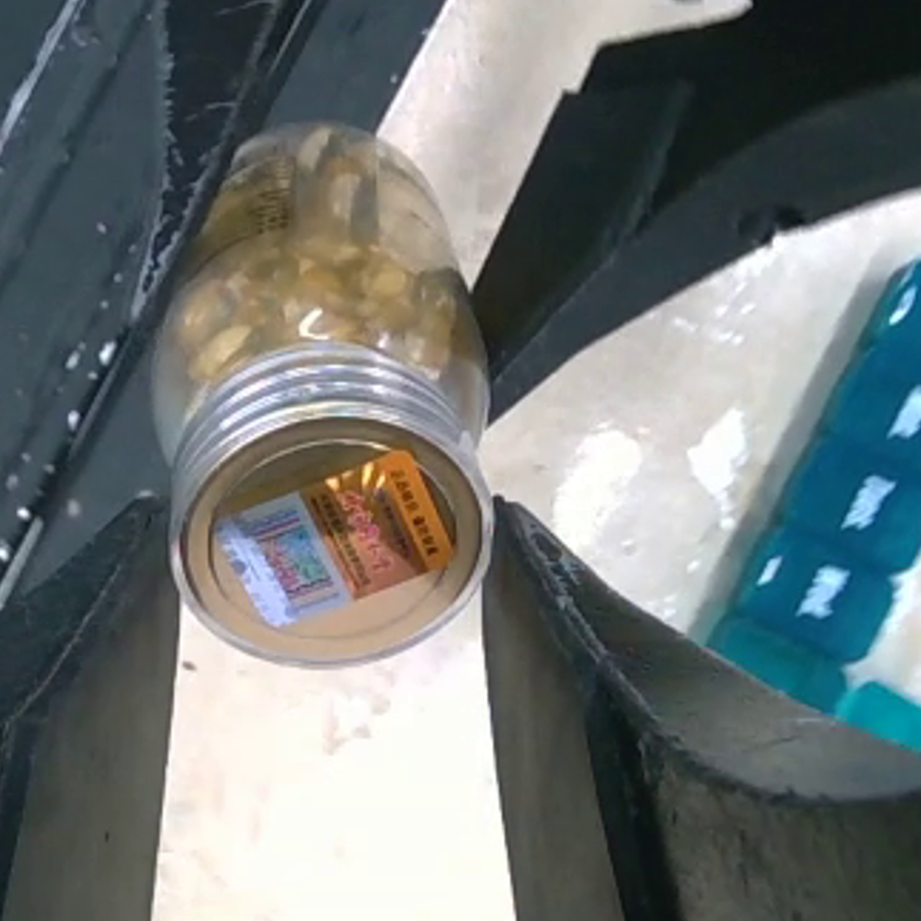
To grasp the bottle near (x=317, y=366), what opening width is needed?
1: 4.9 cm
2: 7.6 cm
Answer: 1
